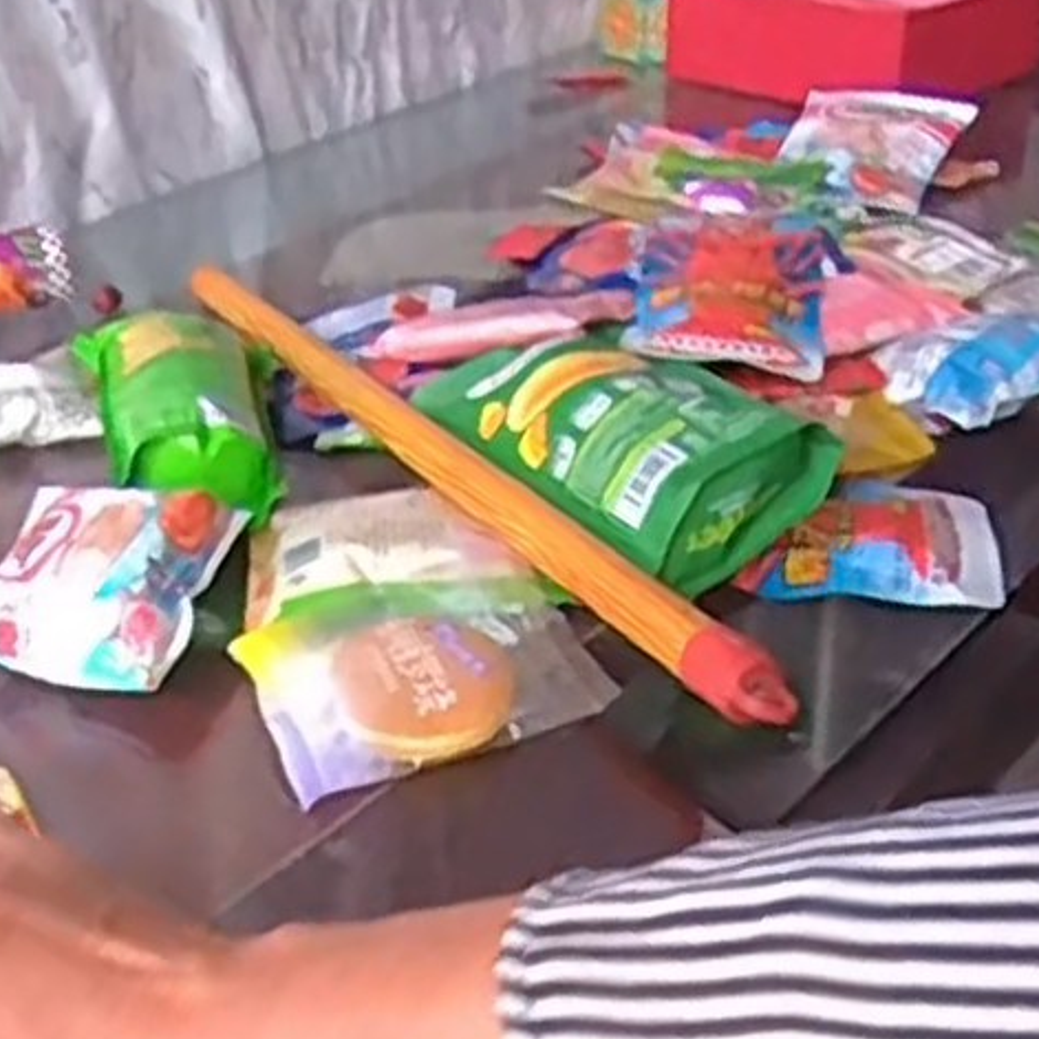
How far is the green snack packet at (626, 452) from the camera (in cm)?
72.2
